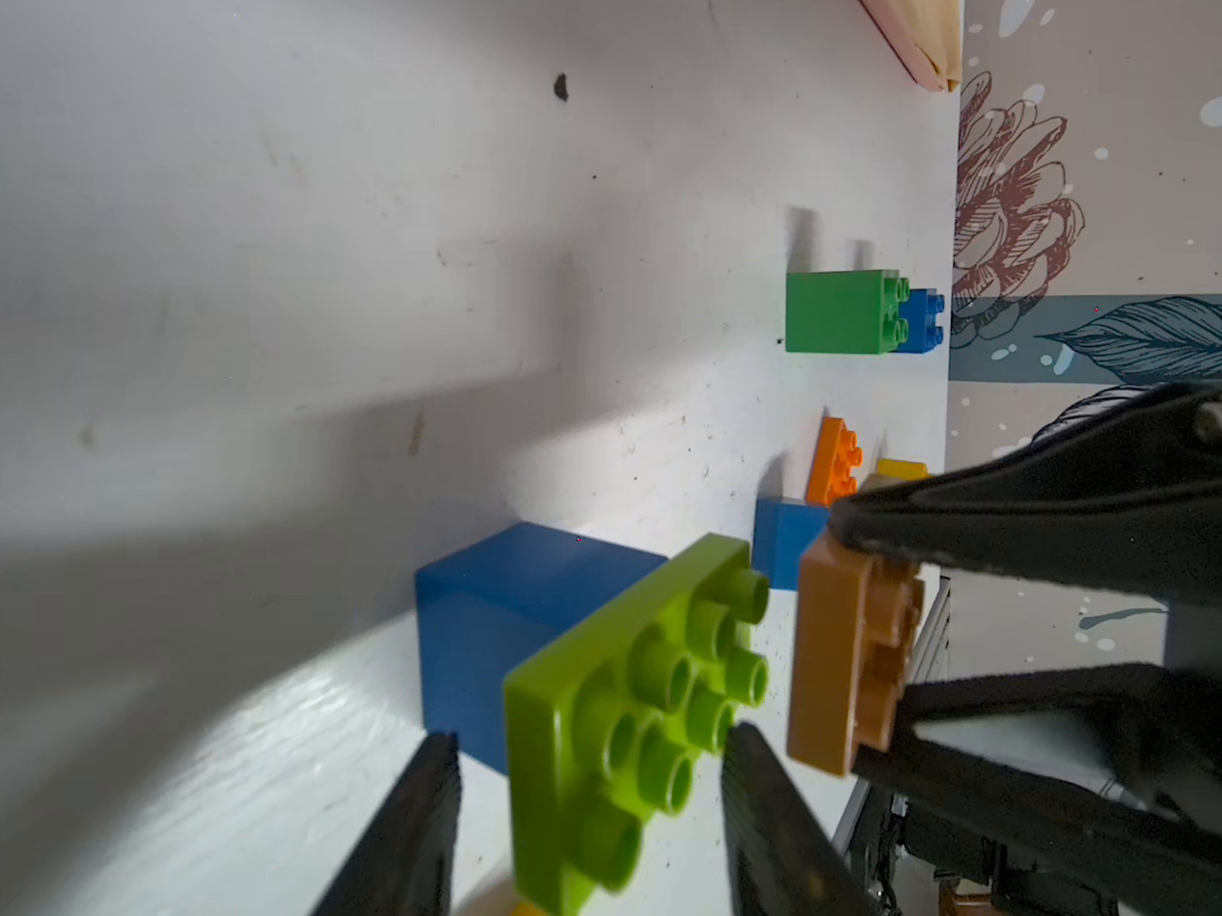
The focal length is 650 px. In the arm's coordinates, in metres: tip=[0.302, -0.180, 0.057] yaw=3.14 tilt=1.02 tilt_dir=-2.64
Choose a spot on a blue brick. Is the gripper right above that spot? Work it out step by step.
Blue brick: pixel (504, 614)
Spot straight below the gripper: (586, 755)
Offset right in the image ≈ 0.008 m (measured parallel to the ground, though from here the point appears left of the landing spot)
Offset up in the image ≈ 0.012 m
Image right, in the arm's axes = (cos(yaw), sin(yaw)) = (cos(3.14), sin(3.14)) = (-1.000, 0.002)
Image up, in the arm's axes = (-sin(yaw), cos(yaw)) = (-0.002, -1.000)
Move = offset right × image right + offset up × image up = 0.008 × (-1.000, 0.002) + 0.012 × (-0.002, -1.000) = (-0.008, -0.012) m
Target = tip + move = (0.302, -0.180) + (-0.008, -0.012) = (0.294, -0.192) m
Length of the move = √((-0.008)² + (-0.012)²) = 0.014 m
Lined up (within 0.02 m)? 0.014 < 0.02, so yes
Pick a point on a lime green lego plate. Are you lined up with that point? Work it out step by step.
Lime green lego plate: pixel (625, 725)
Spot straight below the gripper: (586, 755)
Offset right in the image ≈ 0.000 m
Offset up in the image ≈ 0.006 m
Image right, in the arm's axes = (cos(yaw), sin(yaw)) = (cos(3.14), sin(3.14)) = (-1.000, 0.002)
Image up, in the arm's axes = (-sin(yaw), cos(yaw)) = (-0.002, -1.000)
Move = offset right × image right + offset up × image up = 0.000 × (-1.000, 0.002) + 0.006 × (-0.002, -1.000) = (0.000, -0.006) m
Target = tip + move = (0.302, -0.180) + (0.000, -0.006) = (0.302, -0.186) m
Length of the move = √(0.000² + (-0.006)²) = 0.006 m
Lined up (within 0.02 m)? 0.006 < 0.02, so yes
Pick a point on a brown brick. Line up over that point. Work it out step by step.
Brown brick: pixel (852, 662)
Spot straight below the gripper: (586, 755)
Offset right in the image ≈ 0.033 m
Offset up in the image ≈ 0.008 m
Image right, in the arm's axes = (cos(yaw), sin(yaw)) = (cos(3.14), sin(3.14)) = (-1.000, 0.002)
Image up, in the arm's axes = (-sin(yaw), cos(yaw)) = (-0.002, -1.000)
Move = offset right × image right + offset up × image up = 0.033 × (-1.000, 0.002) + 0.008 × (-0.002, -1.000) = (-0.033, -0.008) m
Target = tip + move = (0.302, -0.180) + (-0.033, -0.008) = (0.269, -0.188) m
Length of the move = √((-0.033)² + (-0.008)²) = 0.034 m
Already lined up (within 0.02 m)? 0.034 ≥ 0.02, so no
